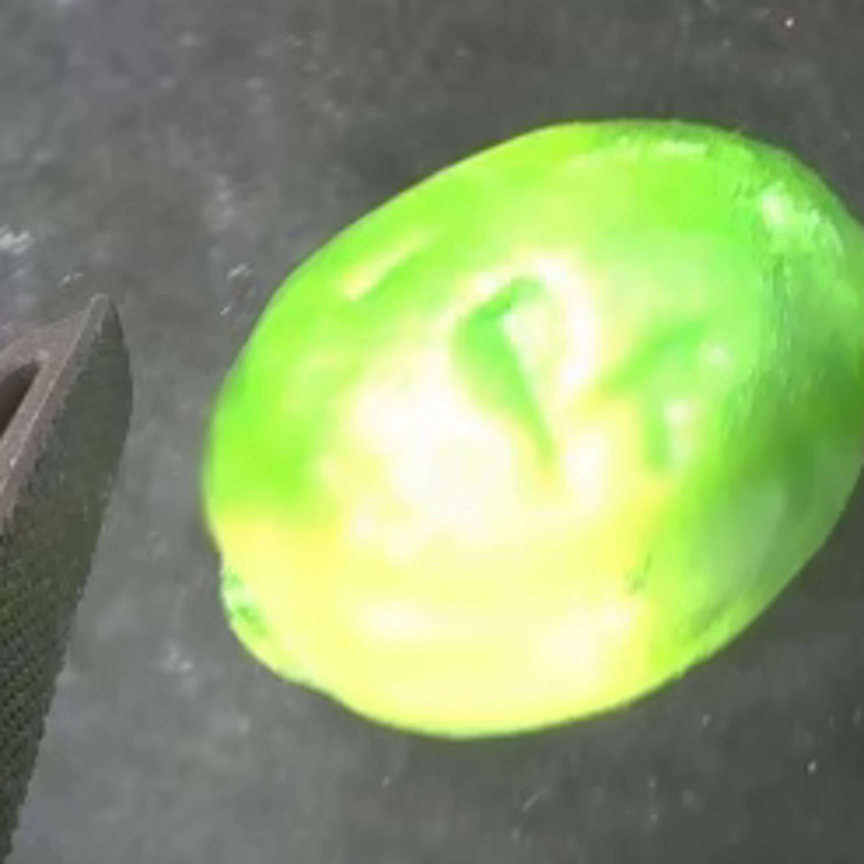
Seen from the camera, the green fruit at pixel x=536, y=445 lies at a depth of 108 millimetres.
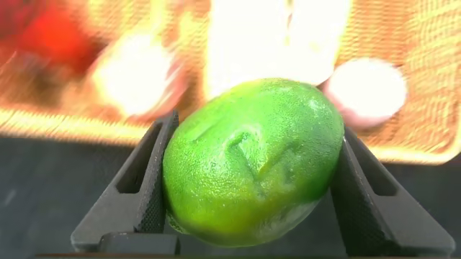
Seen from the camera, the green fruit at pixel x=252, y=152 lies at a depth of 78 millimetres.
